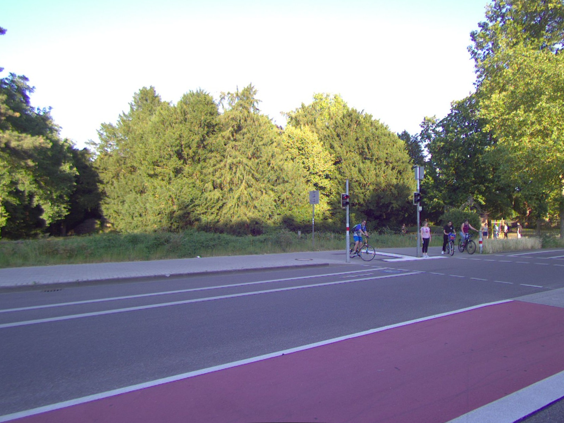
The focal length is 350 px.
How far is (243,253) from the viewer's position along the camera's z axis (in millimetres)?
16189

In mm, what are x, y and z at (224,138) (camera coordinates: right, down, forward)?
(-6224, -7666, 37850)

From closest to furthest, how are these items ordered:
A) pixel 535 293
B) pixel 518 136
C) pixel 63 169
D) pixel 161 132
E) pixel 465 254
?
pixel 535 293 → pixel 465 254 → pixel 518 136 → pixel 161 132 → pixel 63 169

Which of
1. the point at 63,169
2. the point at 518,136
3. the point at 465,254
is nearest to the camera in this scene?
the point at 465,254

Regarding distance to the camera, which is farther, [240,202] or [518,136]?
[240,202]

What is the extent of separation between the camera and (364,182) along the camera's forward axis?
42968 millimetres

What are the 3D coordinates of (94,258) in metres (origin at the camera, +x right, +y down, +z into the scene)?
(-7.52, 1.82, 14.13)

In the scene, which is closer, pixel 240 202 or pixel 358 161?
pixel 240 202

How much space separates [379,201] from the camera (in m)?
38.2

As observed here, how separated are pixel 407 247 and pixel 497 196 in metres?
42.2

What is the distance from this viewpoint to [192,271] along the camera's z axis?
11.3m

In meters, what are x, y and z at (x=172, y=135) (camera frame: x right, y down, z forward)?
(-10.34, -6.90, 32.98)

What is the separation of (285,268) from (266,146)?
2417cm

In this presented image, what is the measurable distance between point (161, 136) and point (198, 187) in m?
5.83

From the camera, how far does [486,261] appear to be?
13.4 metres

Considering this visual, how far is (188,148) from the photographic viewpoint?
34857 millimetres

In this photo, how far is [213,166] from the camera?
118ft

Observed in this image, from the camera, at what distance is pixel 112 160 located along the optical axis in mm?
40268

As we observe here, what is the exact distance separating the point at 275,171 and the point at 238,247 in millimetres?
18939

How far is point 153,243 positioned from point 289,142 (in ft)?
87.7

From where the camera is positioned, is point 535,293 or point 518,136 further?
point 518,136

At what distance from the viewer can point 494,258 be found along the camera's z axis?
14328 mm

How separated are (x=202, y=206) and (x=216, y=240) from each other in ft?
56.8
